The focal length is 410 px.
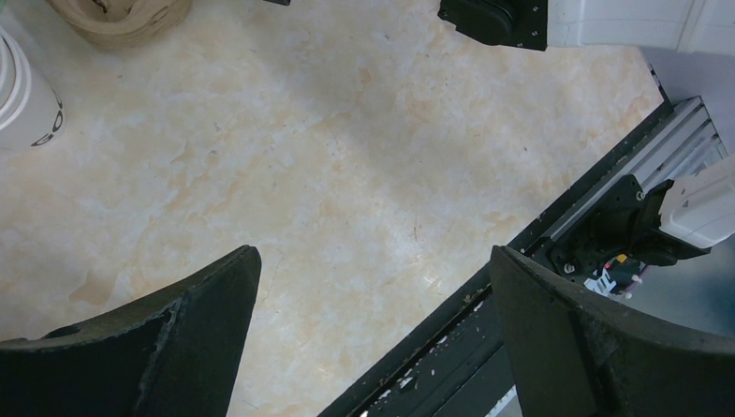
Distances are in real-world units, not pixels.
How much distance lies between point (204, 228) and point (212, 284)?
1.068 ft

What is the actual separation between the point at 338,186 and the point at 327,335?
165 millimetres

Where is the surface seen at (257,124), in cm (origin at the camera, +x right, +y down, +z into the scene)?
(-11.6, -8.9, 42.8)

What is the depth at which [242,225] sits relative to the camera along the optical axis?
42.2cm

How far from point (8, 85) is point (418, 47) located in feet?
1.290

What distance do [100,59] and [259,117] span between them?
0.505ft

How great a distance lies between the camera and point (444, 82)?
1.653 feet

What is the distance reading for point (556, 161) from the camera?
56.0 centimetres

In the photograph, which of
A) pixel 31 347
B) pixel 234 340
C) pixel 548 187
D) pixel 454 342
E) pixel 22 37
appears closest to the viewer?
pixel 31 347

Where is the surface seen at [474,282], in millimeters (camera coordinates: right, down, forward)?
(136, 94, 514)

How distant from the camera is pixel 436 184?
1.631 ft

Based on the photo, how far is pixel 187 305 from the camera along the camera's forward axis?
9.4 centimetres

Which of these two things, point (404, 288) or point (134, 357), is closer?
point (134, 357)

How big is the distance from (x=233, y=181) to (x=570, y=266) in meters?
0.446

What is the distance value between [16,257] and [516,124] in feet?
1.848

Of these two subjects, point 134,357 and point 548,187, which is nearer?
point 134,357

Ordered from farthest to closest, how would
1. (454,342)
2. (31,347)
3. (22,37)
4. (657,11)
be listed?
(454,342) > (22,37) > (657,11) > (31,347)

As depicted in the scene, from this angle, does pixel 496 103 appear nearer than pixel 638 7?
No

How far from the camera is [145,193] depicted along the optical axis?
1.287ft

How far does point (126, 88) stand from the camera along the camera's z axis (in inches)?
15.30

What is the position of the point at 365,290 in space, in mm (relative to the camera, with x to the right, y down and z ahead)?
(-2, 93, 464)

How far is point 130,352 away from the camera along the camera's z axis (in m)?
0.072

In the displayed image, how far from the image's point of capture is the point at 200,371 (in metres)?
0.101
